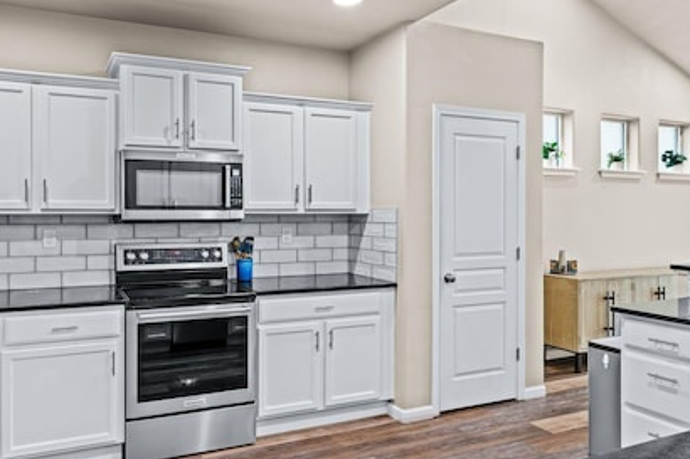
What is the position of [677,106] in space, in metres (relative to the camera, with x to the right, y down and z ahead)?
(3.51, -1.31, 6.54)

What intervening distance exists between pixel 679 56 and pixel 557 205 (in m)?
2.25

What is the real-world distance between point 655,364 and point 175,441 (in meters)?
2.42

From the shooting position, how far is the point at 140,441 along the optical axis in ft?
10.00

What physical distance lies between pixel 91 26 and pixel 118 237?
1.37 meters

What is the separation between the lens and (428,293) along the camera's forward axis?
3.94 metres

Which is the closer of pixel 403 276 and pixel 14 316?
pixel 14 316

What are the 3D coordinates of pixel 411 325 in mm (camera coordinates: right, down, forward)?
(426, 634, 3874)

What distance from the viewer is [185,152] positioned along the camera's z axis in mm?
3399

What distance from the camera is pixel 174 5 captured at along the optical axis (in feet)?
11.1

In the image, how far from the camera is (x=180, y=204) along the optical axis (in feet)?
11.2

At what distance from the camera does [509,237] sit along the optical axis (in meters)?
4.24

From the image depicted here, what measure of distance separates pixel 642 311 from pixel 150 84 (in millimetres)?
2815

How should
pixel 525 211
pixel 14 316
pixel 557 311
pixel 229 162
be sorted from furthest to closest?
pixel 557 311 > pixel 525 211 > pixel 229 162 > pixel 14 316

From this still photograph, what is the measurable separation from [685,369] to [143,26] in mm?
3519

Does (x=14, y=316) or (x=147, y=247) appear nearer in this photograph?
(x=14, y=316)

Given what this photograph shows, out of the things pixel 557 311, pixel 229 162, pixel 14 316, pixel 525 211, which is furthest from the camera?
pixel 557 311

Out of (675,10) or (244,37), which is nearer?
(244,37)

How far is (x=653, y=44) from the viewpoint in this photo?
6.23 m

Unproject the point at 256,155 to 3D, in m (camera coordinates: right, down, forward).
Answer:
(-0.59, -0.49, 3.74)

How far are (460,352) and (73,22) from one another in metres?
3.36

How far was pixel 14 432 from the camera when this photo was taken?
2.76 m

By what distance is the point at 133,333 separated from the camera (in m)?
3.02
